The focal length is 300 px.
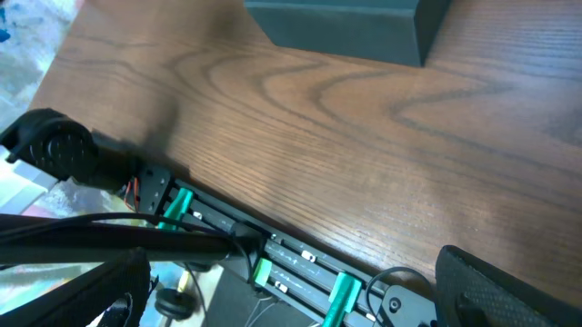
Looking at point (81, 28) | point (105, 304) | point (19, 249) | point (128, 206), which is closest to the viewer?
point (105, 304)

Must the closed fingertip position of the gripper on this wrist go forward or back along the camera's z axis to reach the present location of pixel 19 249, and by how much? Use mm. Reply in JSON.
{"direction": "forward", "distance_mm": 56}

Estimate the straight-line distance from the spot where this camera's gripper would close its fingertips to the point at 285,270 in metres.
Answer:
0.220

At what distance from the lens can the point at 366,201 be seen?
301mm

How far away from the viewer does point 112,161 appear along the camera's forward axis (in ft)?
1.342

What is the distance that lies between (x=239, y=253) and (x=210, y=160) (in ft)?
0.510

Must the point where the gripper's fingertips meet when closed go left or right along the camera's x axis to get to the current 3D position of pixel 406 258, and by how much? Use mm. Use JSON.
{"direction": "right", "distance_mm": 109}

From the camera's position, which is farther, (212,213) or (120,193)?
(120,193)

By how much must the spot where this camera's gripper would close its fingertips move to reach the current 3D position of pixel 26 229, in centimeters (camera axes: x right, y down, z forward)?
(-13.8, 0.1, 6.0)

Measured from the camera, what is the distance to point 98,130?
57.6 centimetres

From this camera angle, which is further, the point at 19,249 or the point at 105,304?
the point at 19,249

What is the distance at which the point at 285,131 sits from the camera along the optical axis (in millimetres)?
370

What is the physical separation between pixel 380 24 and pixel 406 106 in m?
0.088

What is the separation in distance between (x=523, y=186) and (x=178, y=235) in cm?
29.0

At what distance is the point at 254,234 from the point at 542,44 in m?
0.333

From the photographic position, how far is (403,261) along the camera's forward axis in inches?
10.63

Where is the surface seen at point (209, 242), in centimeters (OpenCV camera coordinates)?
(-7.3, 7.5, 27.4)

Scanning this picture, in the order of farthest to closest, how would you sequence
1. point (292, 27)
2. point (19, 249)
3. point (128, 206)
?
point (128, 206) > point (292, 27) > point (19, 249)

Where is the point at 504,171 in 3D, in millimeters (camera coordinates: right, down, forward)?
(187, 8, 253)

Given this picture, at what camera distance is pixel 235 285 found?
1.111 ft

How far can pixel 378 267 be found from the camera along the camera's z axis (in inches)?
10.94

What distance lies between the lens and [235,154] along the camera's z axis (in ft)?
1.301

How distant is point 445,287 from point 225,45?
46.8cm

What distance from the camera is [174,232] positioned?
0.803 ft

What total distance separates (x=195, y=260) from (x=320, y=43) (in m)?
0.276

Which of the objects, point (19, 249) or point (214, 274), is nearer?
point (19, 249)

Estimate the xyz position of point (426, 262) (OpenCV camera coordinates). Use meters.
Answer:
(0.123, 0.090, 0.261)
